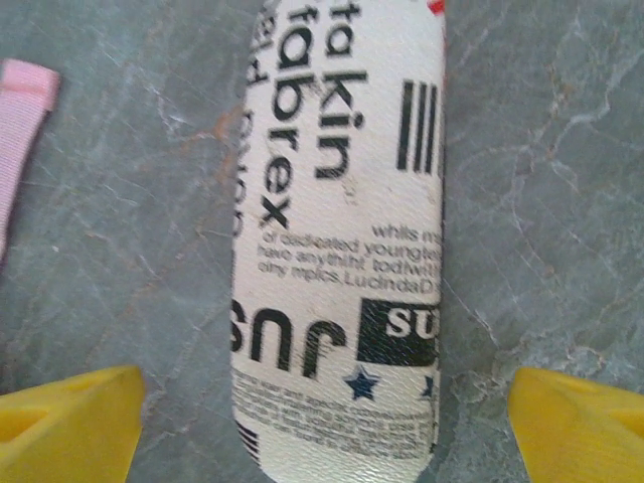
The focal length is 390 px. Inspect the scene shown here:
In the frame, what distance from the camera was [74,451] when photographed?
70 millimetres

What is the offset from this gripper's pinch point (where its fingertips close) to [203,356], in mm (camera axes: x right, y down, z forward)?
(-46, 9, 53)

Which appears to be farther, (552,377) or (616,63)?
(616,63)

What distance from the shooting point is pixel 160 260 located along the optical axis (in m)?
0.152

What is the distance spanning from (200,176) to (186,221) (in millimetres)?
18

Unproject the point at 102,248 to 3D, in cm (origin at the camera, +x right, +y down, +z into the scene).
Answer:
(-9.1, 0.4, 15.8)

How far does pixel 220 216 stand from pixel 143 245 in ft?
0.113

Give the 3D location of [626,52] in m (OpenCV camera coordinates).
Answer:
(0.096, -0.059, 0.124)

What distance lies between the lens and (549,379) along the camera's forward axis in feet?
0.267

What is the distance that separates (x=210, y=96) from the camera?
152 millimetres

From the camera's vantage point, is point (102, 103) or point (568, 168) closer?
point (568, 168)

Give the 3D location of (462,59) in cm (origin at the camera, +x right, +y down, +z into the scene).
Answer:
(4.7, -6.1, 13.4)

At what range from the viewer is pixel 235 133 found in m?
0.149

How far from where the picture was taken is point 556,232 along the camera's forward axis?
0.125 meters

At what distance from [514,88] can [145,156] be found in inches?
5.45

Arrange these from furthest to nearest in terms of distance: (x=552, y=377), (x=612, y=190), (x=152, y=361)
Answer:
(x=152, y=361) → (x=612, y=190) → (x=552, y=377)

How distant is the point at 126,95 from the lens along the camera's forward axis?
15.9cm

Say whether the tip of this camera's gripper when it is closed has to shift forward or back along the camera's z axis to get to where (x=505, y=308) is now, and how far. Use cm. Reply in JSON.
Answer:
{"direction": "forward", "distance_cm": 3.4}

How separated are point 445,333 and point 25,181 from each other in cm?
18.1

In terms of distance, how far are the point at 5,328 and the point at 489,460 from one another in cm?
19.6

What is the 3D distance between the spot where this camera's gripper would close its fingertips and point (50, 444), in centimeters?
5.4

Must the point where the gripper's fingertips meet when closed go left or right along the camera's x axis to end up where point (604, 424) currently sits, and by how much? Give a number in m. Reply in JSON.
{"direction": "right", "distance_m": 0.046}

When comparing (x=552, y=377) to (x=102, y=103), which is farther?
(x=102, y=103)

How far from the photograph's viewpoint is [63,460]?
2.65 inches

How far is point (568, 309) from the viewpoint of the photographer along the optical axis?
0.124m

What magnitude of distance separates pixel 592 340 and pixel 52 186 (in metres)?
0.210

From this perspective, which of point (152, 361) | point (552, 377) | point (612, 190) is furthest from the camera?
point (152, 361)
